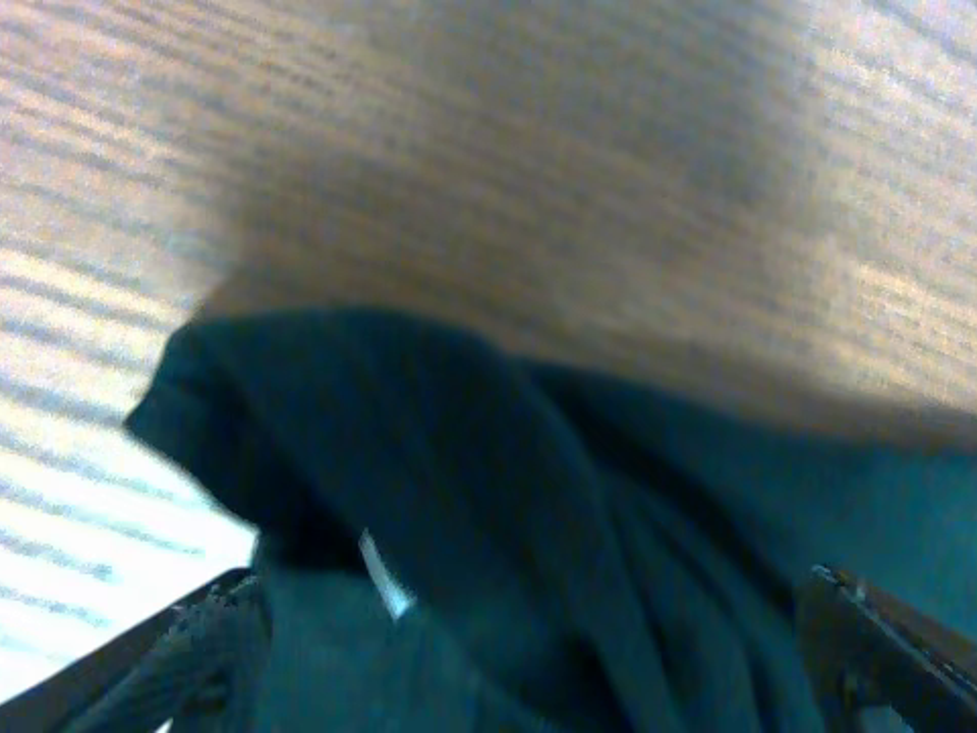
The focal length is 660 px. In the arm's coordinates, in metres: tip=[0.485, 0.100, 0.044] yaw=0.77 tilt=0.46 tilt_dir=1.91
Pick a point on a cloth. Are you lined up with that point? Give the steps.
Cloth: at (601, 522)
Where the gripper would land: (491, 524)
Gap right in the image ≈ 0.023 m
Gap up in the image ≈ 0.000 m
Image right, in the arm's axes = (cos(yaw), sin(yaw)) = (cos(0.77), sin(0.77)) = (0.718, 0.696)
Image up, in the arm's axes = (-sin(yaw), cos(yaw)) = (-0.696, 0.718)
Move = gap right × image right + gap up × image up = 0.023 × (0.718, 0.696) + 0.000 × (-0.696, 0.718) = (0.017, 0.016) m
Target = tip + move = (0.485, 0.100) + (0.017, 0.016) = (0.502, 0.116) m
Distance to move = √(0.017² + 0.016²) = 0.023 m
Lined up (within 0.02 m)? 0.023 ≥ 0.02, so no
